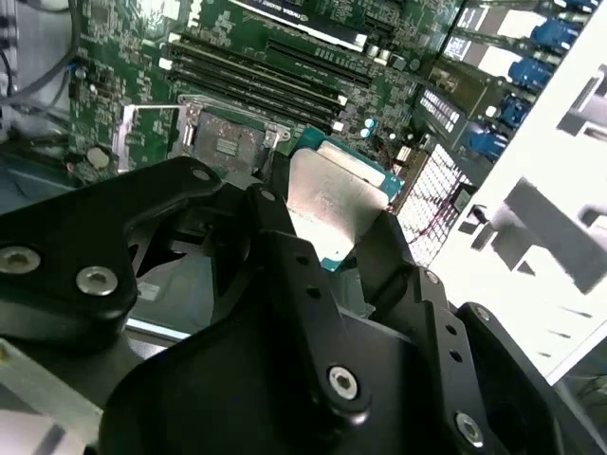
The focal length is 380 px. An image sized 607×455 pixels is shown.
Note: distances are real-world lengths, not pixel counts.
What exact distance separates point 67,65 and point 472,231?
13.38 inches

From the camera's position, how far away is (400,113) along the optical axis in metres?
0.33

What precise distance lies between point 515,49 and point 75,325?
0.24m

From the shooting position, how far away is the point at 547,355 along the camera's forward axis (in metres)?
0.51

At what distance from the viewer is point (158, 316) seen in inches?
11.00

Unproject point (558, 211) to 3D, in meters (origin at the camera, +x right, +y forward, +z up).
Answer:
(0.227, 0.330, 0.011)

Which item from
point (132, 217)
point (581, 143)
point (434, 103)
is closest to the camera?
point (132, 217)

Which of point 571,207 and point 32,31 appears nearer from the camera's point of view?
point 32,31

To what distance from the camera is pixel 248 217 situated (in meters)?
0.11

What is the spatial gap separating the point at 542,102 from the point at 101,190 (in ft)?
0.62

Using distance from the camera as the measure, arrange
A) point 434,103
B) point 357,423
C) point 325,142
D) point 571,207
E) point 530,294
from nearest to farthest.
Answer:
point 357,423, point 325,142, point 434,103, point 571,207, point 530,294

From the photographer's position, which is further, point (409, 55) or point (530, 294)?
point (530, 294)

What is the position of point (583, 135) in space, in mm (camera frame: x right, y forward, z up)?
(245, 323, 78)

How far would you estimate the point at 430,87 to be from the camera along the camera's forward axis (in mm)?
297

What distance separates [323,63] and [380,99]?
57 millimetres

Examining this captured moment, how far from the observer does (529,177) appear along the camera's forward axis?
36.9 cm

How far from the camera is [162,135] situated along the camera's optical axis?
345mm

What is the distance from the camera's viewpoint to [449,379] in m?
0.08

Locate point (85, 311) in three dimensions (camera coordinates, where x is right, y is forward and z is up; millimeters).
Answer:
(-36, 61, -14)

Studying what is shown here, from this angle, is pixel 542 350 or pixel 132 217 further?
pixel 542 350

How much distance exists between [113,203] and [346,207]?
9.3 cm

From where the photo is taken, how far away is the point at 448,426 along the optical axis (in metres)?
0.07

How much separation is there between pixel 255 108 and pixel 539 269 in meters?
0.37
